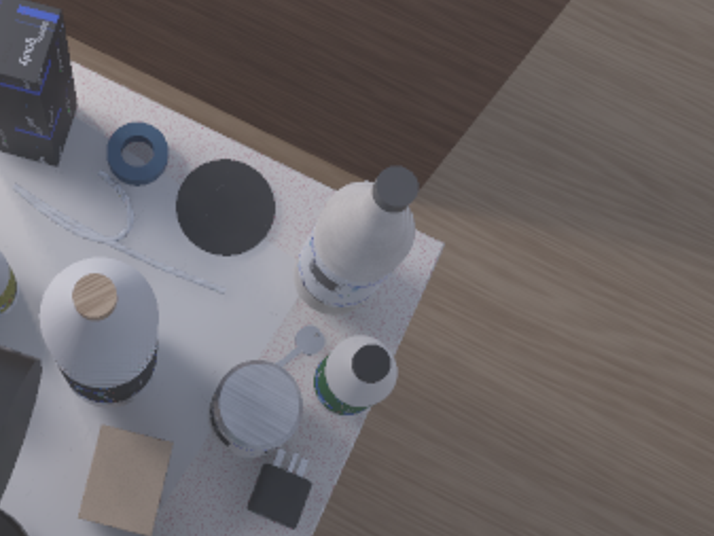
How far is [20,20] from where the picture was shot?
2.935ft

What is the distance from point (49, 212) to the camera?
108.2 cm

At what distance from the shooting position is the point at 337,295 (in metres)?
1.028

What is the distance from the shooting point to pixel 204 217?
3.639 feet

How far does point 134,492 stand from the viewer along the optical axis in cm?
96.4

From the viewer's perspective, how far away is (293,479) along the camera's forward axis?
1037mm

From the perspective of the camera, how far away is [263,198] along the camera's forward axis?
1.124 m

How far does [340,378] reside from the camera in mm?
986
